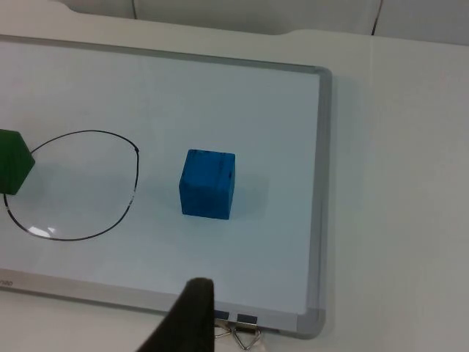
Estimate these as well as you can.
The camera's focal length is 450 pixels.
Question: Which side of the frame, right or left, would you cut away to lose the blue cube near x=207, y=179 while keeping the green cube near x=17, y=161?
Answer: right

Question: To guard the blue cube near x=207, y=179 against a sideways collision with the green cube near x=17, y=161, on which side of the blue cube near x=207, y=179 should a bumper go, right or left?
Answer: left

